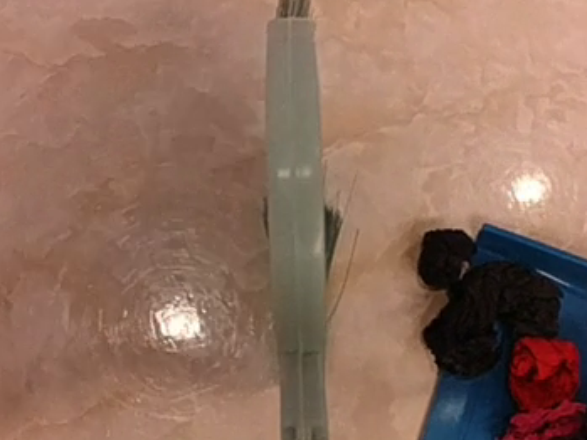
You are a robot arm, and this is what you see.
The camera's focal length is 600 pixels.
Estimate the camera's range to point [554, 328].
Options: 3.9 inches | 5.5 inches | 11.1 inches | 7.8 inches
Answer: 7.8 inches
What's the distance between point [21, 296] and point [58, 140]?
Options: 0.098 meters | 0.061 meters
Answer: 0.061 meters
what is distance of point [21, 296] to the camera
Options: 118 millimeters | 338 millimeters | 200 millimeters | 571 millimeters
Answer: 200 millimeters
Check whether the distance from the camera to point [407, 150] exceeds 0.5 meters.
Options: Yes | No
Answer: No
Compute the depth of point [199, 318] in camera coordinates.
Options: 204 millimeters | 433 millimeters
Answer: 204 millimeters
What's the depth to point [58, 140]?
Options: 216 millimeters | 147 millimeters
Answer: 216 millimeters
